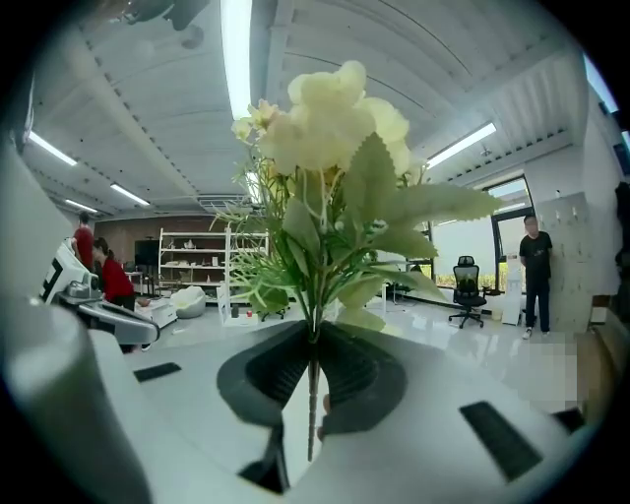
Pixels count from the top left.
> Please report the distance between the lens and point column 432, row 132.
Approx. 1.25 metres.
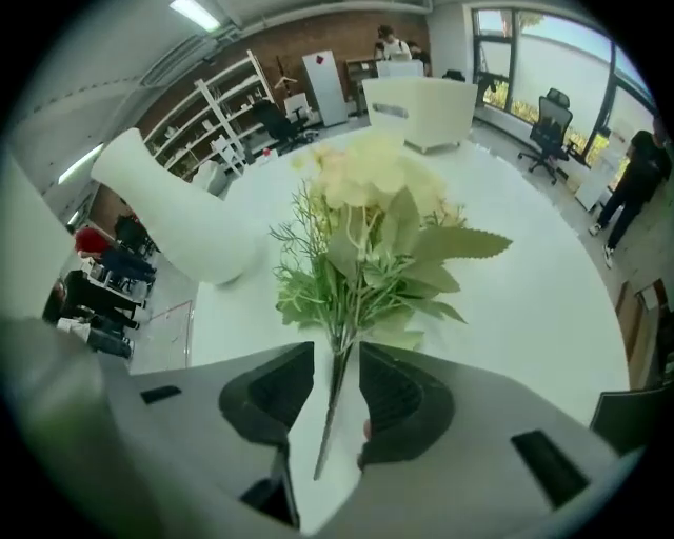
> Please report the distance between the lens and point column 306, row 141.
Approx. 2.29 metres.
